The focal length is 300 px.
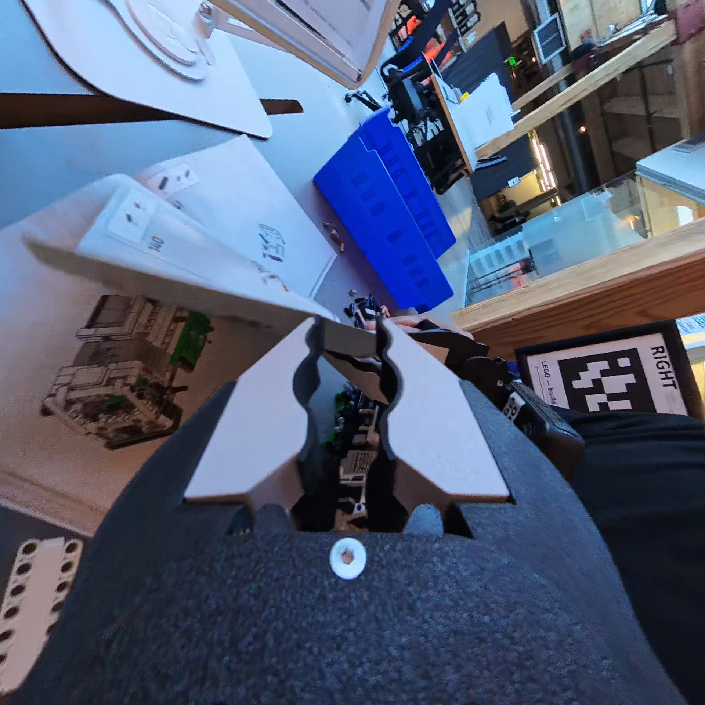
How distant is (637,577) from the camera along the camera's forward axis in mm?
272

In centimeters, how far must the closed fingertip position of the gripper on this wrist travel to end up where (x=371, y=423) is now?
16.9

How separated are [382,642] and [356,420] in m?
0.275

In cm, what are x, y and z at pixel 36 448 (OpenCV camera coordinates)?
(-16.1, 4.9, 15.1)

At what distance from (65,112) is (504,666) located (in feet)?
1.142

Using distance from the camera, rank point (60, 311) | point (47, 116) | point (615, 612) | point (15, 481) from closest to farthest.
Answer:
point (615, 612) → point (15, 481) → point (60, 311) → point (47, 116)

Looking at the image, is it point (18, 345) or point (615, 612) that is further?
point (18, 345)

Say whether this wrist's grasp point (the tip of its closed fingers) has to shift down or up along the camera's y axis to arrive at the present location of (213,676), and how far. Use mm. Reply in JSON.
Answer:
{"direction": "down", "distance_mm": 56}

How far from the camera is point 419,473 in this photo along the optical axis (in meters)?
0.067

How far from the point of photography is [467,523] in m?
0.059

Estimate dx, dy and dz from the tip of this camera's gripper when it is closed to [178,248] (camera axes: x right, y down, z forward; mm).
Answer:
(-111, -52, 35)

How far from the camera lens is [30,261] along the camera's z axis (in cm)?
16.7

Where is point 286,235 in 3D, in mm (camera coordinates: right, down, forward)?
(-79, -140, 354)

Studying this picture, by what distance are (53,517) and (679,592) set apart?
1.503 ft

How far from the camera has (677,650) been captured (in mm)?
228

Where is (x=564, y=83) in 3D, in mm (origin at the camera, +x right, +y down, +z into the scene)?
(3546, -4505, 4955)

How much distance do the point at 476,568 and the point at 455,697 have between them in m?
0.016

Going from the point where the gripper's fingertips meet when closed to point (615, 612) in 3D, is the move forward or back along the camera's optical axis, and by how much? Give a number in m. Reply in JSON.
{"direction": "back", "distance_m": 0.106}

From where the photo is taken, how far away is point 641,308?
76.6 centimetres

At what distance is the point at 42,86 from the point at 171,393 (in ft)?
0.737

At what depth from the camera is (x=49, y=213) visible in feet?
0.568

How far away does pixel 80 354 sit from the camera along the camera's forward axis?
174 mm

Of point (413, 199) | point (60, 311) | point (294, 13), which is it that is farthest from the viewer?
point (413, 199)

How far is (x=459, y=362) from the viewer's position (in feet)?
0.781

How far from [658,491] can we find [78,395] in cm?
52.7

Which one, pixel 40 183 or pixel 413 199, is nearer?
pixel 40 183

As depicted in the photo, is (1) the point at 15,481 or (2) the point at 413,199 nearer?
(1) the point at 15,481
